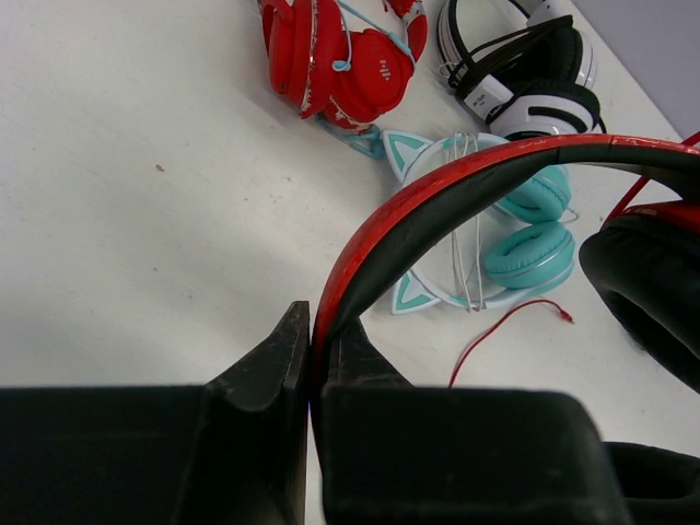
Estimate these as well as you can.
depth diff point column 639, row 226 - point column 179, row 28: -0.22 m.
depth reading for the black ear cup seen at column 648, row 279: 0.13 m.
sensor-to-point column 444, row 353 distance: 0.44 m.
